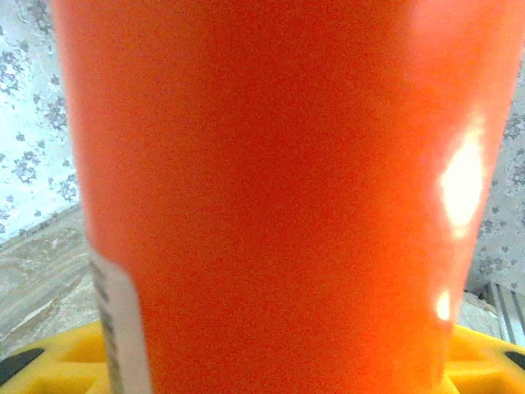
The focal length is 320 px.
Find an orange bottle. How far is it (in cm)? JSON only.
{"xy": [287, 158], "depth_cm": 4.1}
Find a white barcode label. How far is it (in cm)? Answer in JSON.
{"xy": [117, 299], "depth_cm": 4.9}
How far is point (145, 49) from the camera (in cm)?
3.9
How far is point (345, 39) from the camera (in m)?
0.038
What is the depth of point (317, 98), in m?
0.040
